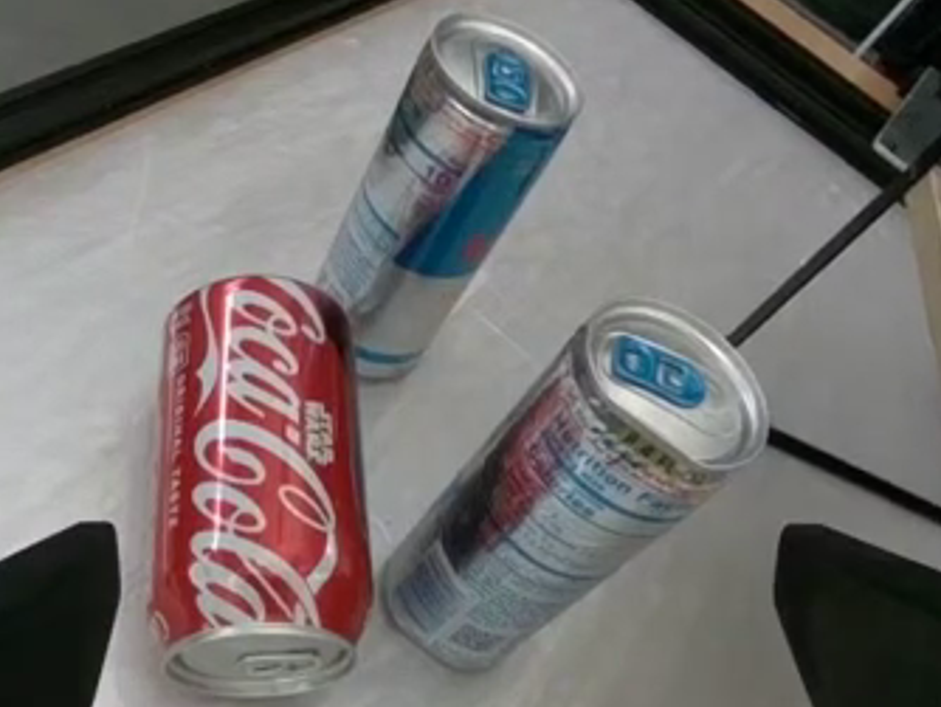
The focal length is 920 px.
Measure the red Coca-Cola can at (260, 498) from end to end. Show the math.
Real size ≈ 12.6 cm
Opposite edges: (260, 277), (260, 694)
Apparent size = 694 - 277 = 417 px
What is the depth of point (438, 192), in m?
0.289
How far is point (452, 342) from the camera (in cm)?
39.7
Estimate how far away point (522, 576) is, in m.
0.258
